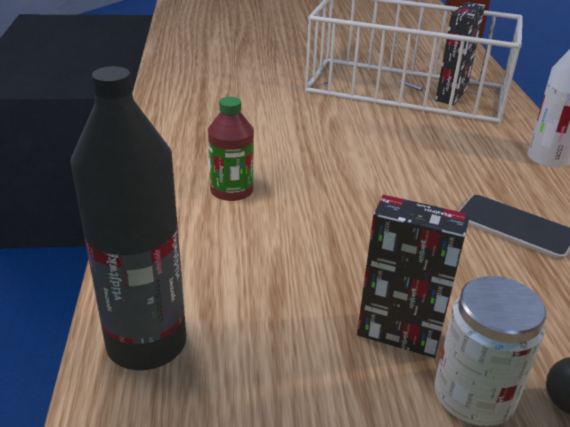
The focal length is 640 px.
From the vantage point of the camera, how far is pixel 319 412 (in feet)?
2.069

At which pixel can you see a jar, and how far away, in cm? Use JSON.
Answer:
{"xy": [489, 350], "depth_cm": 56.1}

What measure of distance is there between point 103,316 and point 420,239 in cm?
32.3

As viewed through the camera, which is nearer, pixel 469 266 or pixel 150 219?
pixel 150 219

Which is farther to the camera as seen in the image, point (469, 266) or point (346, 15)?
point (346, 15)

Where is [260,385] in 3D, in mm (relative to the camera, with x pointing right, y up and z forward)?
(-25, -177, 655)

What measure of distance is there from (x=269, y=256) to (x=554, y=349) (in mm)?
354

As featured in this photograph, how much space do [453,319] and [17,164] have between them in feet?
4.416

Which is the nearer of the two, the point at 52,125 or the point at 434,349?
the point at 434,349

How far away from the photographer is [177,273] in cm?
63.4

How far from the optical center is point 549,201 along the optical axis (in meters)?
0.954

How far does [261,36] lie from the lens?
1.490m

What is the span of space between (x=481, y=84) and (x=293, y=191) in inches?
16.71

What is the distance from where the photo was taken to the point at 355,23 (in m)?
1.135

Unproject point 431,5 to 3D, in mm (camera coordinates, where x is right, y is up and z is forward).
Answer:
(284, 403, 1235)

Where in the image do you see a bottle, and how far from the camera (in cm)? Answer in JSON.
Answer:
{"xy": [130, 227], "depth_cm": 56.0}

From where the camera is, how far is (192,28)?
4.986 ft

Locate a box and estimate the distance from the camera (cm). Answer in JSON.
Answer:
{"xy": [465, 27], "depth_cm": 113.1}

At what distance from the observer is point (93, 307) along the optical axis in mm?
740

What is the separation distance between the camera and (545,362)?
2.276 ft
